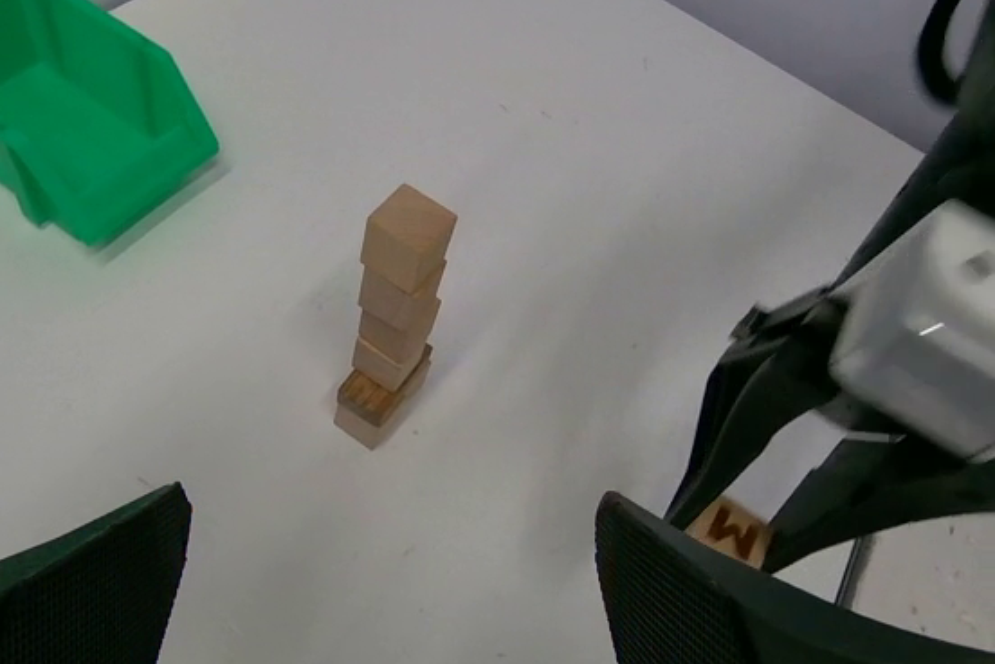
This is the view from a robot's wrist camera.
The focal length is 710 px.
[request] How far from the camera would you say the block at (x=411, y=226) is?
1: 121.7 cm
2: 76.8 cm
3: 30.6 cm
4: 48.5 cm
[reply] 3
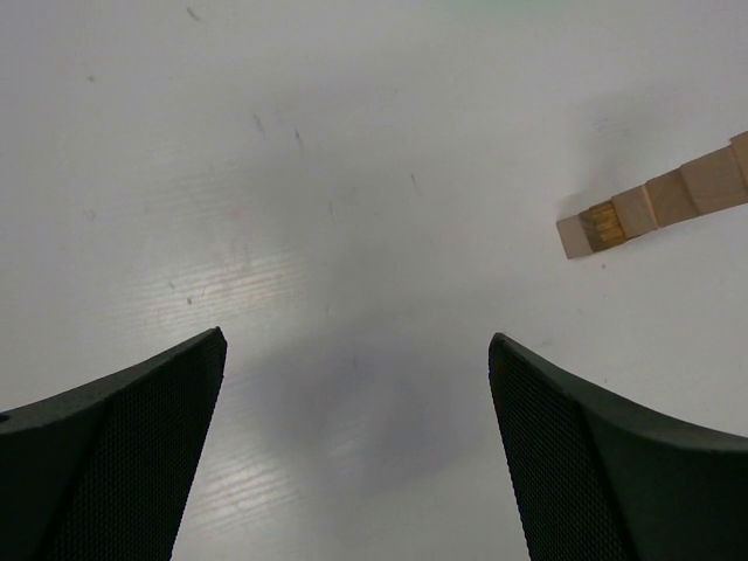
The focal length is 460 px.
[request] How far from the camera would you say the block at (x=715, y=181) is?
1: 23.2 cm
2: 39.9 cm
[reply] 1
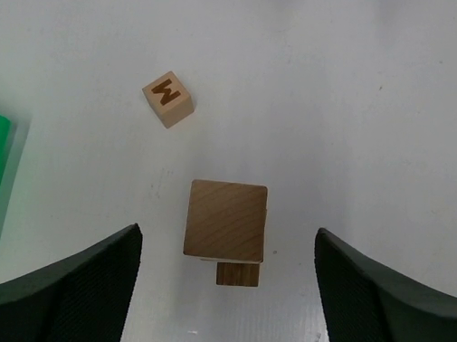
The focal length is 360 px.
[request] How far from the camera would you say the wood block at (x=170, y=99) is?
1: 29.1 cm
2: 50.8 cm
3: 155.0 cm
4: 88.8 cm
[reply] 1
